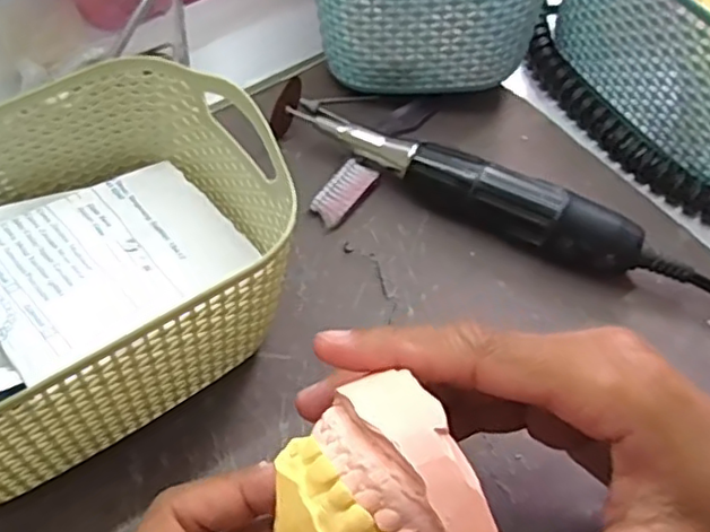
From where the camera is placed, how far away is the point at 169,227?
28.8cm

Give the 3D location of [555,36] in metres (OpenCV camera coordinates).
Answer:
(0.110, -0.130, 0.421)

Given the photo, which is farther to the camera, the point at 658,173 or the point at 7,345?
the point at 658,173

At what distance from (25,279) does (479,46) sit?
23.5cm

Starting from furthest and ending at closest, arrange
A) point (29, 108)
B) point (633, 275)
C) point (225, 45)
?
1. point (225, 45)
2. point (633, 275)
3. point (29, 108)

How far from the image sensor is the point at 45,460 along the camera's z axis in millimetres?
239

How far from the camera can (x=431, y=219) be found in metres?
0.35

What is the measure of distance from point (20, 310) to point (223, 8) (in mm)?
283

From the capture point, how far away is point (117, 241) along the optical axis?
0.28 m

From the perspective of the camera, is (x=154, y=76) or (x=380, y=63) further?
(x=380, y=63)

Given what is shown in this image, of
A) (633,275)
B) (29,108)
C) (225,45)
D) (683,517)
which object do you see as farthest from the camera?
(225,45)

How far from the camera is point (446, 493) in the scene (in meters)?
0.18

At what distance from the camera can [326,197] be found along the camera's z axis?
340 millimetres

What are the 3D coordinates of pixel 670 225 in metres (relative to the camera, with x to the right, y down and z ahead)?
(0.148, -0.019, 0.363)

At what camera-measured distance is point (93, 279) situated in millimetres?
257

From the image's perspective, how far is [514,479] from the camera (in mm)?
282

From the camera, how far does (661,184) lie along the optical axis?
0.37 m

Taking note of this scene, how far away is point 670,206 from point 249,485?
26.8cm

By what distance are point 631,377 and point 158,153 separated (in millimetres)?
210

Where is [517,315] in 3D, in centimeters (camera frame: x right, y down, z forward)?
(7.0, 2.2, 32.7)

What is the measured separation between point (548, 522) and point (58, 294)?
20.1 centimetres

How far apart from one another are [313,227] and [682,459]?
18.9 centimetres

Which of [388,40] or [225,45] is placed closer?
[388,40]
